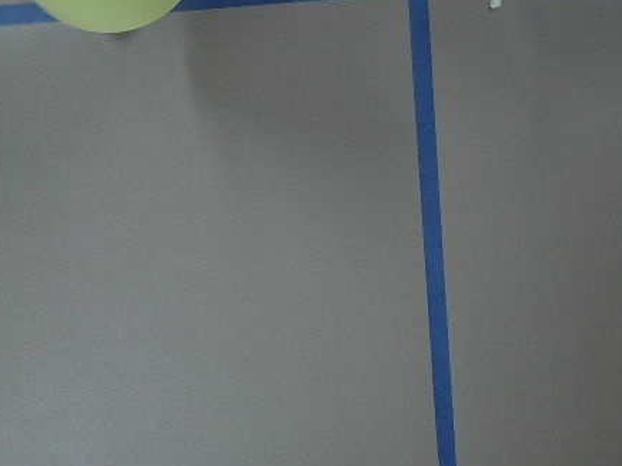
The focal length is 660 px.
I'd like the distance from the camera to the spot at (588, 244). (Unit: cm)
34 cm
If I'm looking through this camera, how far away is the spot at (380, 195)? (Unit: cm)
34 cm
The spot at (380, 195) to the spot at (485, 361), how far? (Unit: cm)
11 cm
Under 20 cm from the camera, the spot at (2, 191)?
Nope
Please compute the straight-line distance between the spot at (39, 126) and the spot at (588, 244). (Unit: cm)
29 cm
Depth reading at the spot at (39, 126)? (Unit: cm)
35 cm
